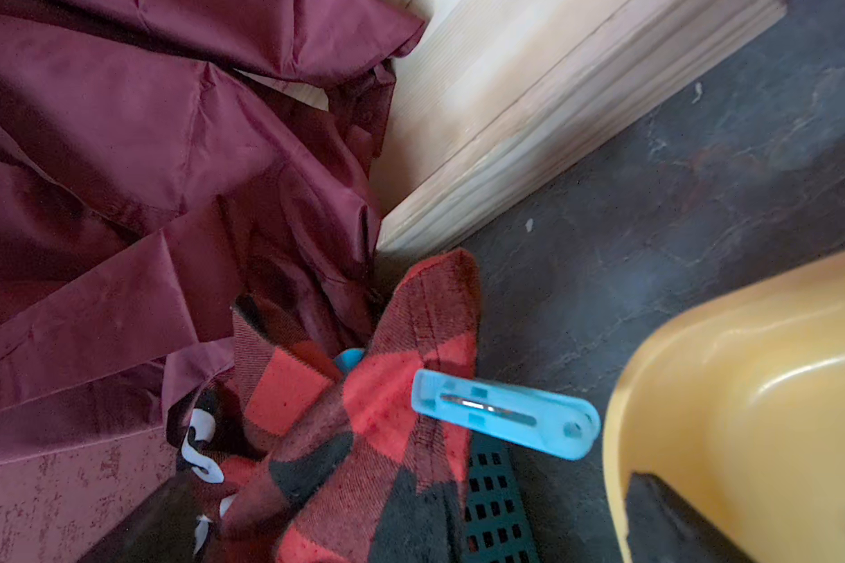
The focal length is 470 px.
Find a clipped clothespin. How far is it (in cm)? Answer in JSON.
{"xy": [503, 415], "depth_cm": 13.7}
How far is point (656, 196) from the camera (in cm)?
22.2
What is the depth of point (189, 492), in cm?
9.2
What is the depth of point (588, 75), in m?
0.202
